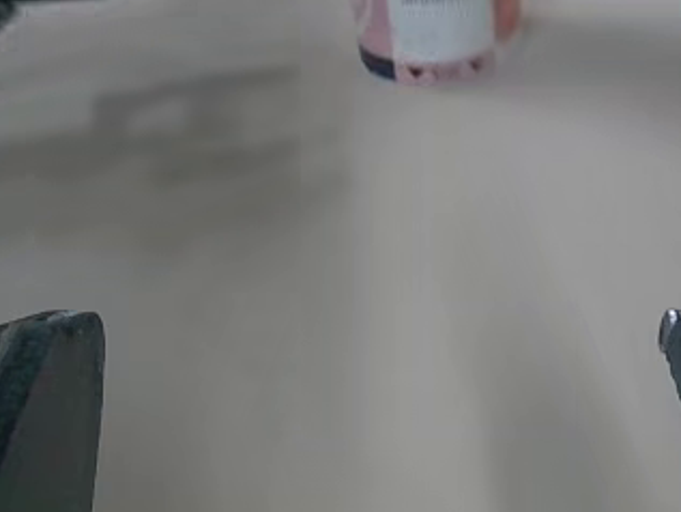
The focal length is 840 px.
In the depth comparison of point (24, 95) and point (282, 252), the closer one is point (282, 252).
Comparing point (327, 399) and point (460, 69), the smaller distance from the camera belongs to point (327, 399).
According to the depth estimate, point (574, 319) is 8.2 in from the camera.
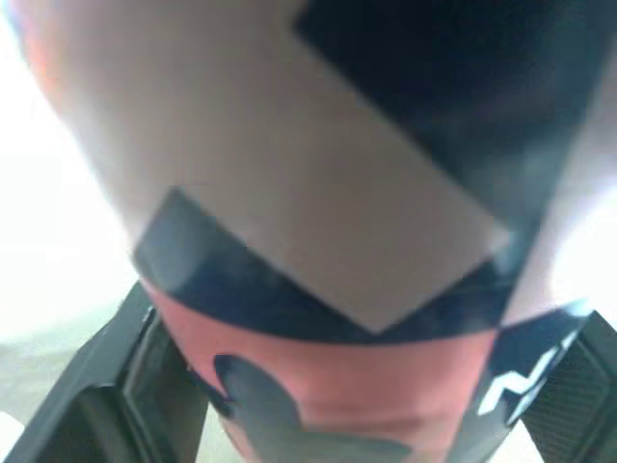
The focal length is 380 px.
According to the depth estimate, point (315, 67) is 1.7 in from the camera.
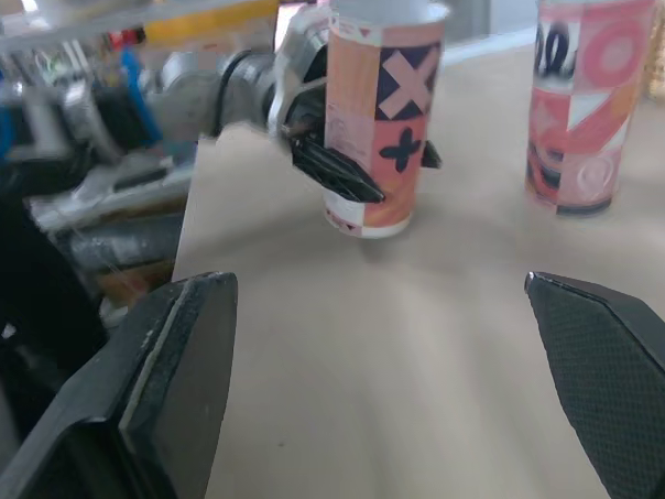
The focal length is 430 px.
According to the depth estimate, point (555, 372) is 3.5 in from the camera.
